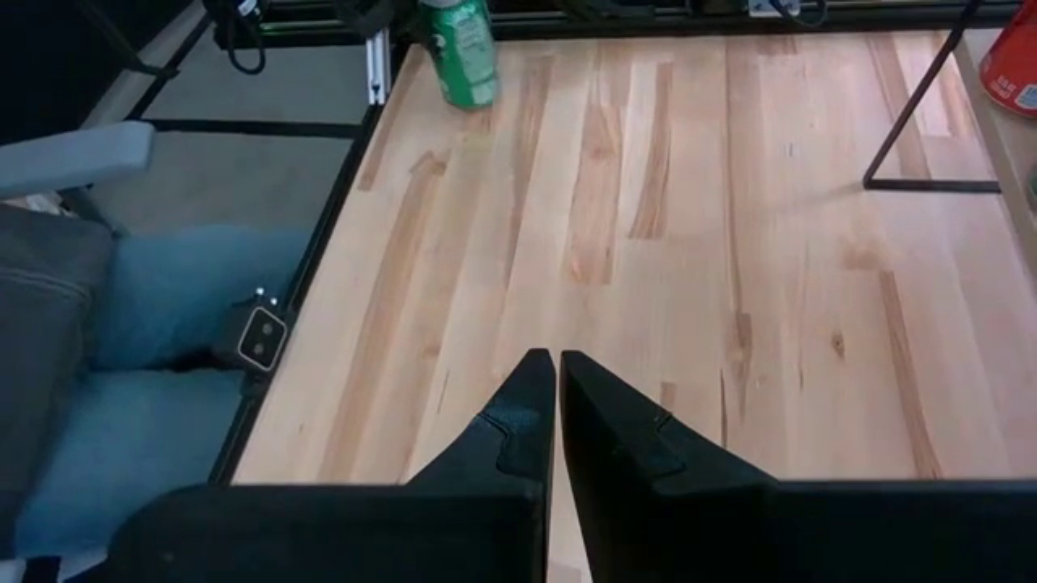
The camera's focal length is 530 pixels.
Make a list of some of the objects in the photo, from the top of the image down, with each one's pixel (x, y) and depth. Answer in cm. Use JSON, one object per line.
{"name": "black metal wire stand", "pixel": [958, 29], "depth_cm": 33.1}
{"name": "red can", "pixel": [1008, 73], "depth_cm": 28.2}

